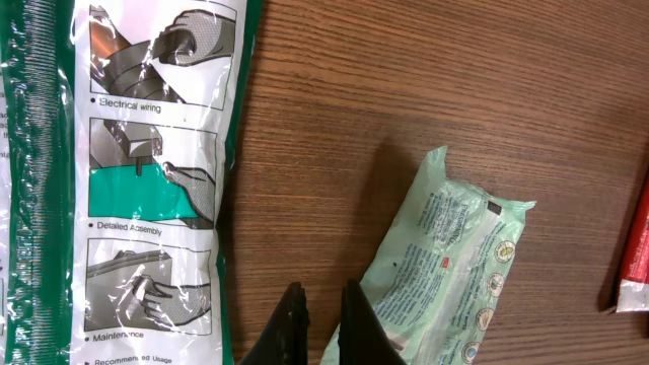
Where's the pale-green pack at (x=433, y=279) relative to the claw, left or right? right
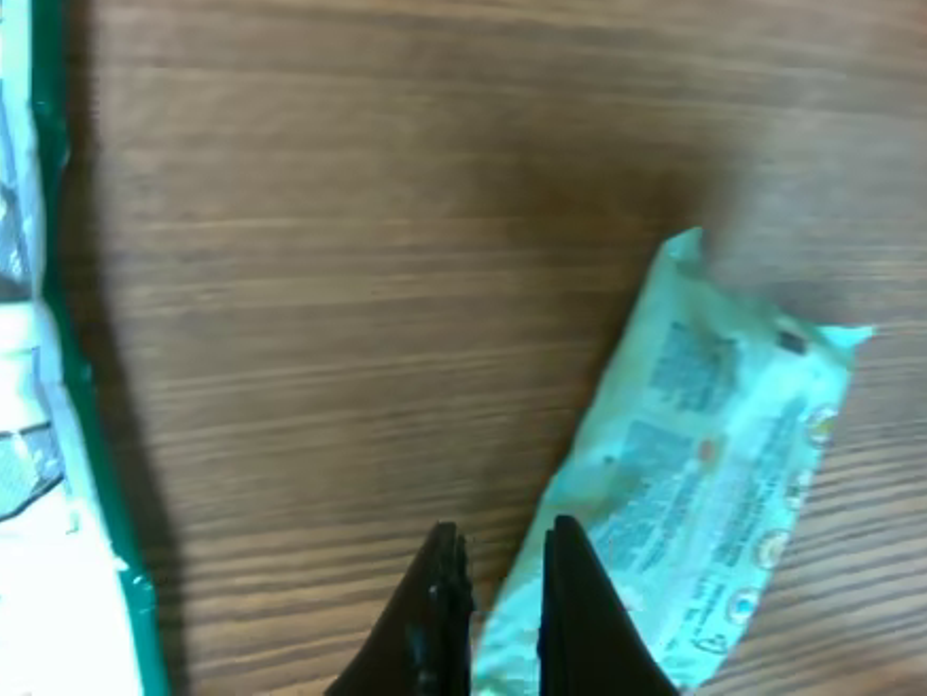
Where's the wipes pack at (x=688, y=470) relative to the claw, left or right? right
